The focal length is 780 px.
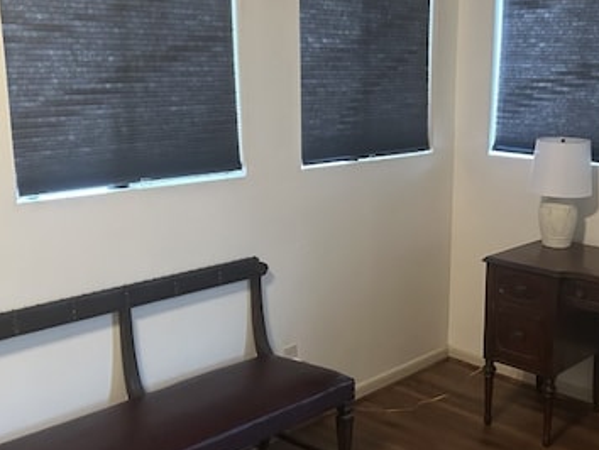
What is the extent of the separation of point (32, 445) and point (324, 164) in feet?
5.15

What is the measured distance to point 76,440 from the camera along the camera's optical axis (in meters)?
2.41

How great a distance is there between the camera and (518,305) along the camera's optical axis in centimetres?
312

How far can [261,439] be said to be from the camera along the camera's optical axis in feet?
8.40

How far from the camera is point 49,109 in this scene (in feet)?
8.19

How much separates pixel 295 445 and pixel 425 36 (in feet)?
6.43

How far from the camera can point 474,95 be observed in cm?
375

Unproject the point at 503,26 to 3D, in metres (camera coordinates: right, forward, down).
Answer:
(0.96, 3.60, -0.94)

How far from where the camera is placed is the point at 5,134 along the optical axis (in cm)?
240

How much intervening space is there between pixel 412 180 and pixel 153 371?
5.06 feet

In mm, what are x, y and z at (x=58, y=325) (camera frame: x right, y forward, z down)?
(-762, 2559, 322)

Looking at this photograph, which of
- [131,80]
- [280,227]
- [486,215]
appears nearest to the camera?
[131,80]

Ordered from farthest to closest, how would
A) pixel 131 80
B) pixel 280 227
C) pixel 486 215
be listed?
pixel 486 215, pixel 280 227, pixel 131 80

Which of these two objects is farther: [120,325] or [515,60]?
[515,60]

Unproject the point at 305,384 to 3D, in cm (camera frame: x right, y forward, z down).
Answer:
(2, 277, 57)

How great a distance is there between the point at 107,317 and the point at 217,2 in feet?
3.87

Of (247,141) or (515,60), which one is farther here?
(515,60)

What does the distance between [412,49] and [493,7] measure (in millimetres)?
433

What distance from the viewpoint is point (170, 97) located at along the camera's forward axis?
110 inches

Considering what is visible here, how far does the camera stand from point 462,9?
374cm

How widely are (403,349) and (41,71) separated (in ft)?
7.15

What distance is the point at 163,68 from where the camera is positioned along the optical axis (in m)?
2.76

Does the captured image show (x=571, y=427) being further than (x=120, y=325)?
Yes
